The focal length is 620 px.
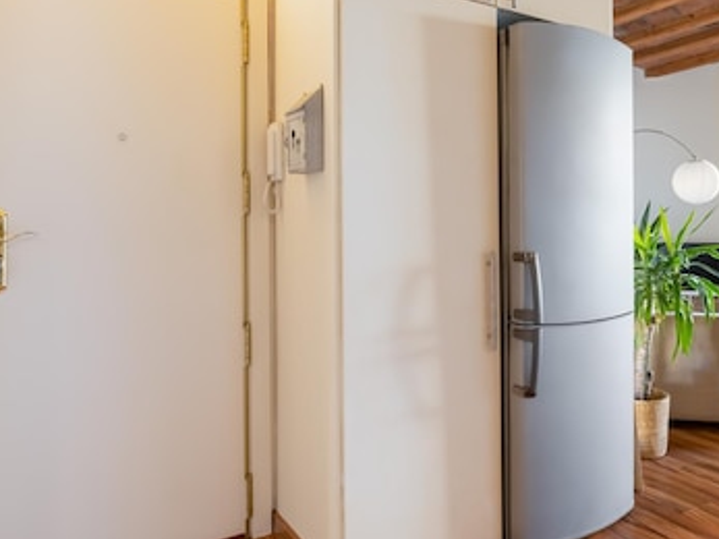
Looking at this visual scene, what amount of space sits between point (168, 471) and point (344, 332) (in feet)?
2.99

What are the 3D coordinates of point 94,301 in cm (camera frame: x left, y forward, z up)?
(86, 225, -10)

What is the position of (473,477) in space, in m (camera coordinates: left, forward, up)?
(-0.41, 2.16, -0.73)

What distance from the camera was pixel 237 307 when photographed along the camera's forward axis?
245 centimetres

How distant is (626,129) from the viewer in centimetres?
229

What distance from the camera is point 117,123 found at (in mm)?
2247

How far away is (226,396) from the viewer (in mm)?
2446

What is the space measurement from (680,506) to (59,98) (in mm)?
2797

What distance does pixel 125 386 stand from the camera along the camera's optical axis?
2300 millimetres

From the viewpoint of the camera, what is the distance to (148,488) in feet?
7.70

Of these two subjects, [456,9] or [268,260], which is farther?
[268,260]

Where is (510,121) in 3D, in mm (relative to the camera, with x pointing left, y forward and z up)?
(-535, 2095, 523)

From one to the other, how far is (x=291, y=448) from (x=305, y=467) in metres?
0.15

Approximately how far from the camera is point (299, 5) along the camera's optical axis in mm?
2171

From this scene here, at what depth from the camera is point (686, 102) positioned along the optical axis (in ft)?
20.3

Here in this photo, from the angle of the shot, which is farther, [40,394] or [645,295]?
[645,295]

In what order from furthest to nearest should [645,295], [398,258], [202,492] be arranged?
[645,295], [202,492], [398,258]

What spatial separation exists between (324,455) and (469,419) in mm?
500

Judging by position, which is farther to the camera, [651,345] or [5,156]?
[651,345]

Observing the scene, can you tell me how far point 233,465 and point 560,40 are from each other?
198 centimetres

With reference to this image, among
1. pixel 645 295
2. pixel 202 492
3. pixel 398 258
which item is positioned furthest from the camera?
pixel 645 295

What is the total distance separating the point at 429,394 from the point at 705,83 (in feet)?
18.7

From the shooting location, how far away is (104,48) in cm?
222
